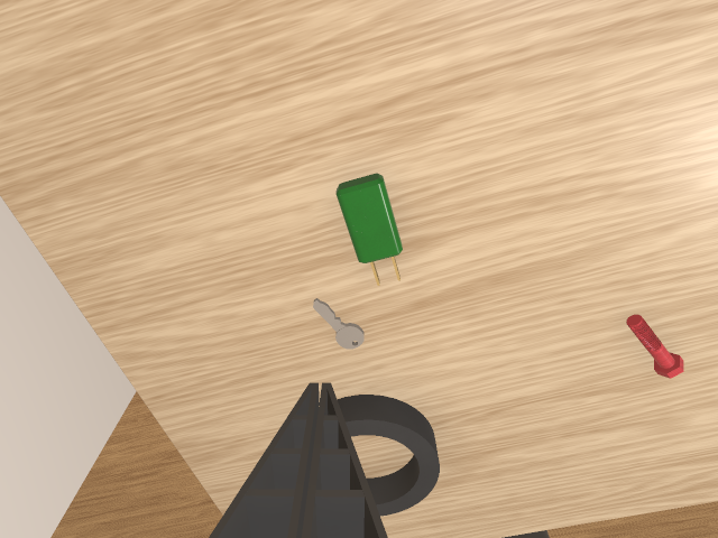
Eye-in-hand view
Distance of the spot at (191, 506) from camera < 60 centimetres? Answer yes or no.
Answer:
no
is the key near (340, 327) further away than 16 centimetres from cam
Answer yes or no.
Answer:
yes
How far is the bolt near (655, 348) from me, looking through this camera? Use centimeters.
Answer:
30.7 centimetres
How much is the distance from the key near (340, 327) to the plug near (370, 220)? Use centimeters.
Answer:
8.4 centimetres
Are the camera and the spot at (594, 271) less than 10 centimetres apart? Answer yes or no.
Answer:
no
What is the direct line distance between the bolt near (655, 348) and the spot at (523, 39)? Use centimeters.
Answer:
21.0 centimetres
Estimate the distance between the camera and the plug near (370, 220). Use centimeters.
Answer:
26.1 centimetres
